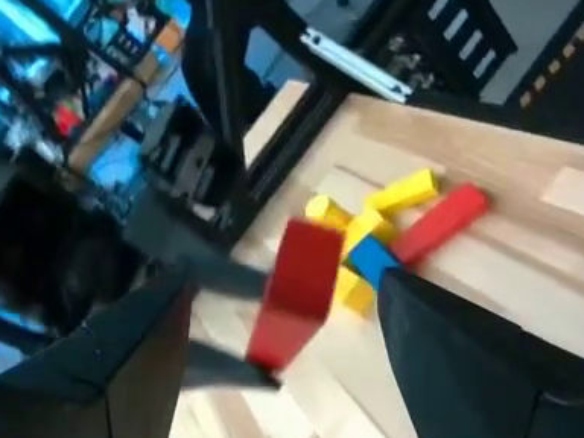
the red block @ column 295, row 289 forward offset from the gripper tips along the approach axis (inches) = 0.5
